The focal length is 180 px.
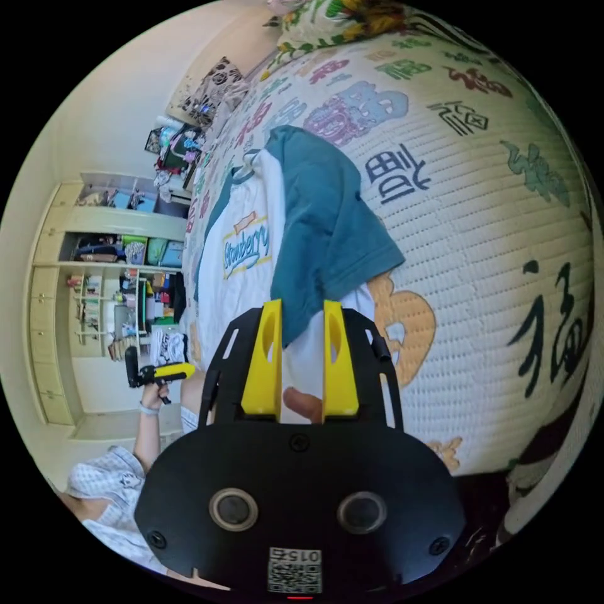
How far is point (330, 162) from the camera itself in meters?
0.194

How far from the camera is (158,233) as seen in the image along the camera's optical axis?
223.1 centimetres

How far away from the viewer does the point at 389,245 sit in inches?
6.33

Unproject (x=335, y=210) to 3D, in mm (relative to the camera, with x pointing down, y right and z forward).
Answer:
(-113, 37, 190)

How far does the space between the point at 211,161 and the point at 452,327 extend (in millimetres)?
1396

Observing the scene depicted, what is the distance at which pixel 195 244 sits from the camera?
768 mm

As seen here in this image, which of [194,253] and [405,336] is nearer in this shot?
[405,336]

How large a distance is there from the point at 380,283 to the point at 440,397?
0.132m

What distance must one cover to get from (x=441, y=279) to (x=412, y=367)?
0.090 meters

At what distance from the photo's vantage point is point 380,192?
16.5 cm

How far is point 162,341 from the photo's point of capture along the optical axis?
0.826 meters

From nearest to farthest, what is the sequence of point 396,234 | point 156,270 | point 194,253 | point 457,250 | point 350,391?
point 350,391, point 457,250, point 396,234, point 194,253, point 156,270

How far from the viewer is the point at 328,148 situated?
196mm

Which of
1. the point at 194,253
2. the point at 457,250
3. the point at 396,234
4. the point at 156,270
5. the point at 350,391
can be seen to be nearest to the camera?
the point at 350,391

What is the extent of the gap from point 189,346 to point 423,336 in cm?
103.7

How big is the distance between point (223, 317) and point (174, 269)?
290.4 cm

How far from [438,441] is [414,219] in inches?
8.87

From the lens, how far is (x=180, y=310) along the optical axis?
0.981 meters

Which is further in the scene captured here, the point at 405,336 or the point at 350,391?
the point at 405,336

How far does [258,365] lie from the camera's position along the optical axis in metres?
0.076

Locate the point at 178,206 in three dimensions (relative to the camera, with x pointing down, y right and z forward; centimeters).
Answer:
(-185.8, -233.2, 251.3)

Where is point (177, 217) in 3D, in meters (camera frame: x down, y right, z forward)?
(-1.603, -2.276, 2.484)

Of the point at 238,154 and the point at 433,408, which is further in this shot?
the point at 238,154
